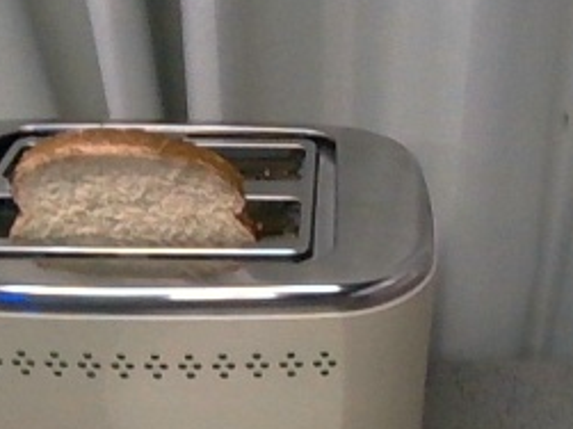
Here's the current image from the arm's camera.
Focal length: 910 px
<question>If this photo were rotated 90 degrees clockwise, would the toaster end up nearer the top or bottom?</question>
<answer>top</answer>
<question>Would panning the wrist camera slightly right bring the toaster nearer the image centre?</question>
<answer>no</answer>
